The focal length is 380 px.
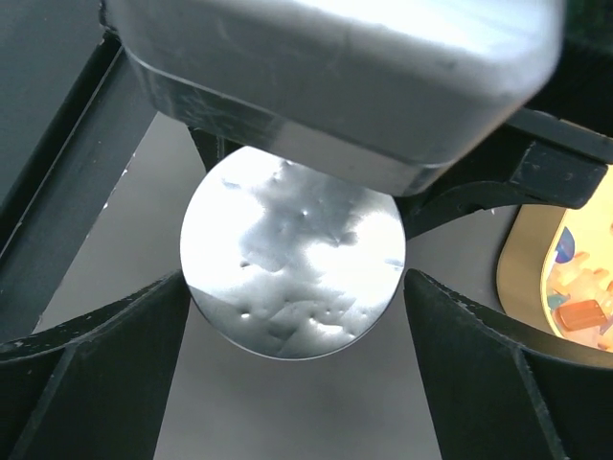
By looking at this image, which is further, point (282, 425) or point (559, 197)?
point (282, 425)

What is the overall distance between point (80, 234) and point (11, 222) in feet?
0.107

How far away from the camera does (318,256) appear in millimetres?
135

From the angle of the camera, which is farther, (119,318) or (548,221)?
(548,221)

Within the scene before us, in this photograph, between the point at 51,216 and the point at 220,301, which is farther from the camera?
the point at 51,216

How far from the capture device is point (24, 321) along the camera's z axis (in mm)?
199

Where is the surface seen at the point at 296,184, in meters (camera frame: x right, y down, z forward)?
(-0.004, -0.018, 0.137)

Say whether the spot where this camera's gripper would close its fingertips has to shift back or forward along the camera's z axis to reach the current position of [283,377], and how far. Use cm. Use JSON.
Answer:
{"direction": "forward", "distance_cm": 5.4}

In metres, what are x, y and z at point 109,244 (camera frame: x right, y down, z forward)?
(-0.101, 0.006, 0.192)

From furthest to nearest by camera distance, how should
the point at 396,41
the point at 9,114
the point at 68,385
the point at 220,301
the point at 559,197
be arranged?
the point at 9,114 → the point at 220,301 → the point at 559,197 → the point at 68,385 → the point at 396,41

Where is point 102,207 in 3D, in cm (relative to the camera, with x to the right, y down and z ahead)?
(-11.3, -1.4, 20.6)

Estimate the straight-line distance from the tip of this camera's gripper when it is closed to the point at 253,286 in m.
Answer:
0.022

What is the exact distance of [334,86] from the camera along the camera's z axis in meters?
0.035

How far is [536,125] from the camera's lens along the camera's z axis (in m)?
0.086

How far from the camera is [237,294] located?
13.2cm

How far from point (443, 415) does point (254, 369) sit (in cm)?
11.7

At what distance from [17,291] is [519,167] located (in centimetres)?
23.9

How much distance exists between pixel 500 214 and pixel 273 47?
0.224 meters

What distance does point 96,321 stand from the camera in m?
0.094

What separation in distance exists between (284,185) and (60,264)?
147mm

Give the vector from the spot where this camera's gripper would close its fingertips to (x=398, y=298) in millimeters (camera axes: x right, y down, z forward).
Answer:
(56, 17, 64)

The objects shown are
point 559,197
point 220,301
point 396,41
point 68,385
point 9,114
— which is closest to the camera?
point 396,41

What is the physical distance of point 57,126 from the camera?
19.3 cm

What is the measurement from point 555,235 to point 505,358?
135 millimetres

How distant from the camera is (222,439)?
0.647 feet

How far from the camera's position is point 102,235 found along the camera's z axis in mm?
191

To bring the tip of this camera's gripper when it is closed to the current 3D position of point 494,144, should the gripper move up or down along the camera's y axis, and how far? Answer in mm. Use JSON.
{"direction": "up", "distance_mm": 44}
